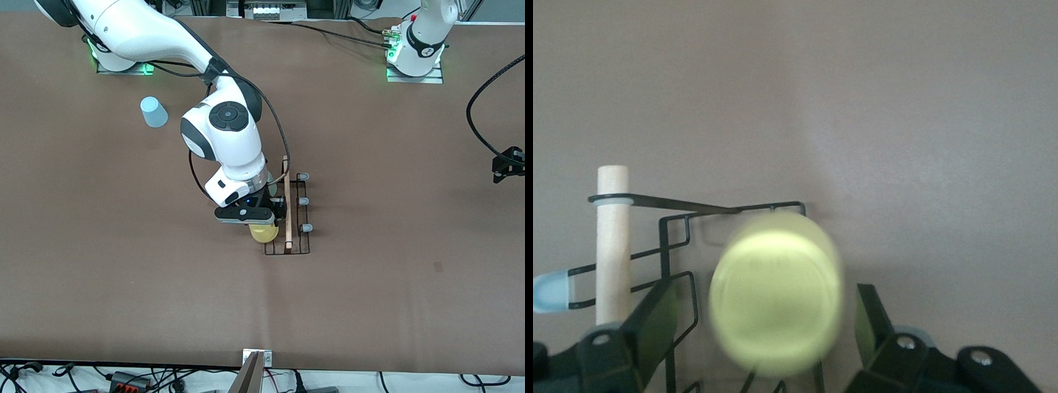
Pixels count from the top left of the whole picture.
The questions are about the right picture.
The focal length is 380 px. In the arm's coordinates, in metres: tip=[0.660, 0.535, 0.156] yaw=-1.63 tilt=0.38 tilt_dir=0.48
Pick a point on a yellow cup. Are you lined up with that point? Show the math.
Yellow cup: pixel (774, 295)
Going straight down, the gripper lands at: (767, 298)
Error right in the picture: about 0.003 m
Error up in the picture: about 0.001 m
Picture right, in the arm's axes = (cos(yaw), sin(yaw)) = (cos(-1.63), sin(-1.63)) = (-0.059, -0.998)
Picture up, in the arm's axes = (-sin(yaw), cos(yaw)) = (0.998, -0.059)
Move = error right * picture right + error up * picture up = 0.003 * (-0.059, -0.998) + 0.001 * (0.998, -0.059) = (0.001, -0.003) m
Target = tip + move = (0.660, 0.535) + (0.001, -0.003) = (0.661, 0.532) m
Length of the move = sqrt(0.001^2 + (-0.003)^2) = 0.003 m
Lined up (within 0.02 m)? 0.003 < 0.02, so yes
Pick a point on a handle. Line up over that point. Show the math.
Handle: pixel (611, 236)
Going straight down, the gripper lands at: (767, 298)
Error right in the picture: about -0.065 m
Error up in the picture: about 0.027 m
Picture right, in the arm's axes = (cos(yaw), sin(yaw)) = (cos(-1.63), sin(-1.63)) = (-0.059, -0.998)
Picture up, in the arm's axes = (-sin(yaw), cos(yaw)) = (0.998, -0.059)
Move = error right * picture right + error up * picture up = -0.065 * (-0.059, -0.998) + 0.027 * (0.998, -0.059) = (0.031, 0.063) m
Target = tip + move = (0.660, 0.535) + (0.031, 0.063) = (0.691, 0.598) m
Length of the move = sqrt(0.031^2 + 0.063^2) = 0.070 m
Lined up before moving (within 0.02 m)? 0.070 >= 0.02, so no
